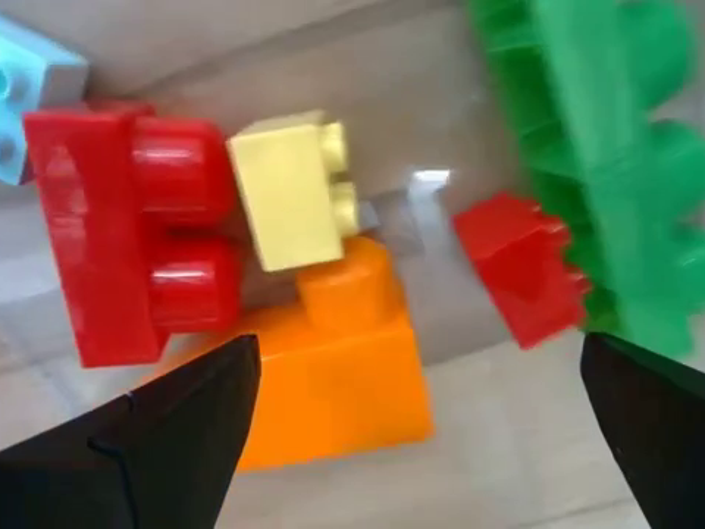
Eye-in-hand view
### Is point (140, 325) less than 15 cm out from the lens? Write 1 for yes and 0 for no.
1

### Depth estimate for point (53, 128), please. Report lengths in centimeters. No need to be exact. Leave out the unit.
10

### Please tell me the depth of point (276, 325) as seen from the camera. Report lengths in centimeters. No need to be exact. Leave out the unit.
14

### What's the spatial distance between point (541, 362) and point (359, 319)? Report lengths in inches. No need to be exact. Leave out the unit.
3

